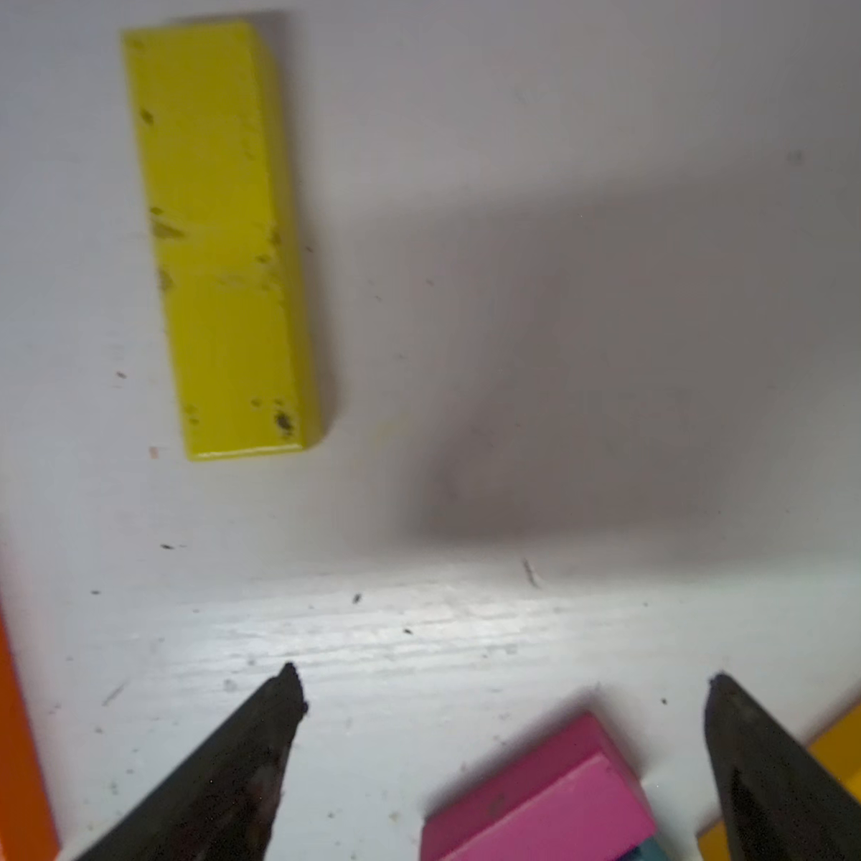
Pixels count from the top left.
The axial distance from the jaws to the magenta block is 1.0 centimeters.
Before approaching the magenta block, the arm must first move 1.9 centimeters right and 5.3 centimeters down.
